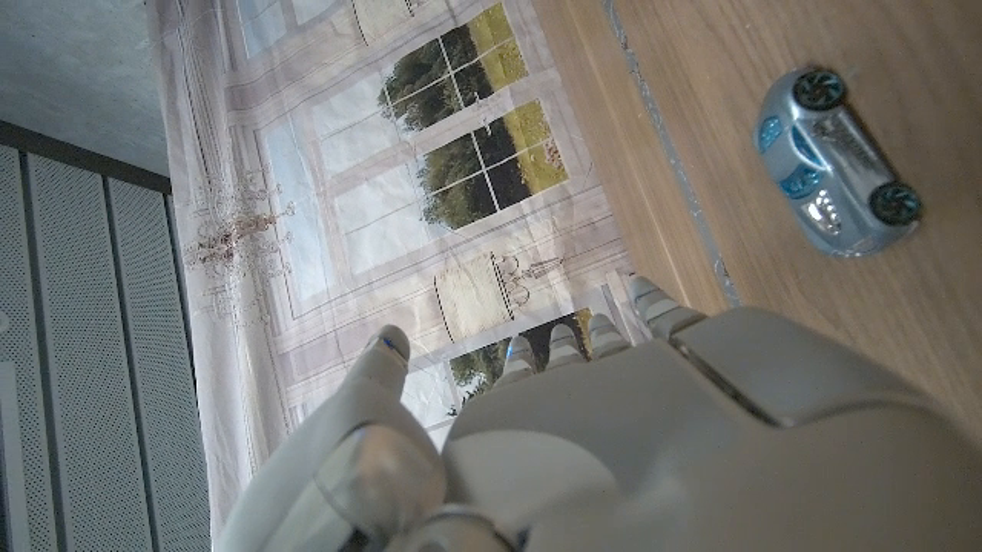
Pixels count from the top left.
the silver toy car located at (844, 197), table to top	22 millimetres.
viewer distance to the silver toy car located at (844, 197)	126 millimetres.
